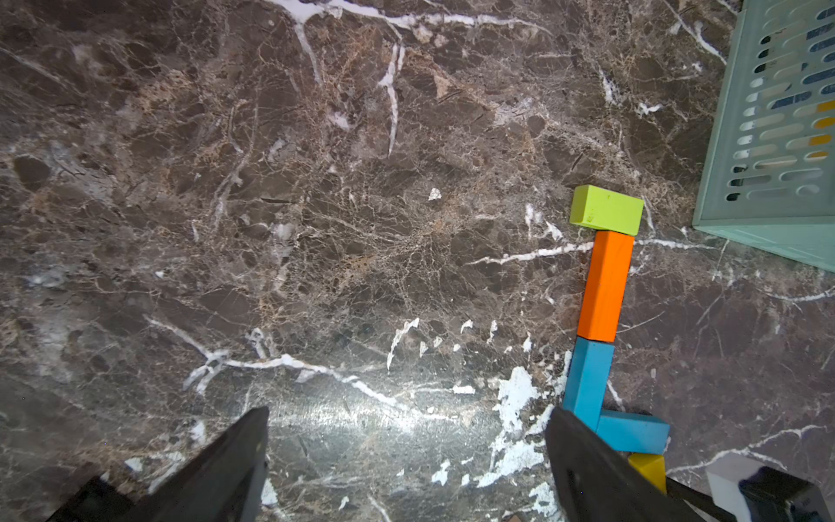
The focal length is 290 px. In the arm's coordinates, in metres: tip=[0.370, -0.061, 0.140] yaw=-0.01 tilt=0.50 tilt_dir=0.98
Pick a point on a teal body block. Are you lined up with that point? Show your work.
Teal body block: at (592, 354)
Where the gripper would land: (359, 324)
Gap right in the picture ≈ 0.201 m
Gap up in the picture ≈ -0.035 m
Picture right, in the arm's axes = (cos(yaw), sin(yaw)) = (cos(-0.01), sin(-0.01)) = (1.000, -0.010)
Picture up, in the arm's axes = (-sin(yaw), cos(yaw)) = (0.010, 1.000)
Move = gap right × picture right + gap up × picture up = 0.201 × (1.000, -0.010) + (-0.035) × (0.010, 1.000) = (0.201, -0.037) m
New position = tip + move = (0.370, -0.061) + (0.201, -0.037) = (0.571, -0.098) m
Length of the move = √(0.201² + (-0.037)²) = 0.204 m
Lined up (within 0.02 m)? 0.204 ≥ 0.02, so no
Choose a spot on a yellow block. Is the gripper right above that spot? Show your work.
Yellow block: at (648, 464)
Where the gripper would land: (359, 324)
Gap right in the picture ≈ 0.276 m
Gap up in the picture ≈ -0.146 m
Picture right, in the arm's axes = (cos(yaw), sin(yaw)) = (cos(-0.01), sin(-0.01)) = (1.000, -0.010)
Picture up, in the arm's axes = (-sin(yaw), cos(yaw)) = (0.010, 1.000)
Move = gap right × picture right + gap up × picture up = 0.276 × (1.000, -0.010) + (-0.146) × (0.010, 1.000) = (0.275, -0.149) m
New position = tip + move = (0.370, -0.061) + (0.275, -0.149) = (0.645, -0.210) m
Length of the move = √(0.275² + (-0.149)²) = 0.313 m
Lined up (within 0.02 m)? 0.313 ≥ 0.02, so no
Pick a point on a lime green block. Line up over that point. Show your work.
Lime green block: at (604, 209)
Where the gripper would land: (359, 324)
Gap right in the picture ≈ 0.203 m
Gap up in the picture ≈ 0.082 m
Picture right, in the arm's axes = (cos(yaw), sin(yaw)) = (cos(-0.01), sin(-0.01)) = (1.000, -0.010)
Picture up, in the arm's axes = (-sin(yaw), cos(yaw)) = (0.010, 1.000)
Move = gap right × picture right + gap up × picture up = 0.203 × (1.000, -0.010) + 0.082 × (0.010, 1.000) = (0.204, 0.080) m
New position = tip + move = (0.370, -0.061) + (0.204, 0.080) = (0.574, 0.019) m
Length of the move = √(0.204² + 0.080²) = 0.219 m
Lined up already (within 0.02 m)? 0.219 ≥ 0.02, so no
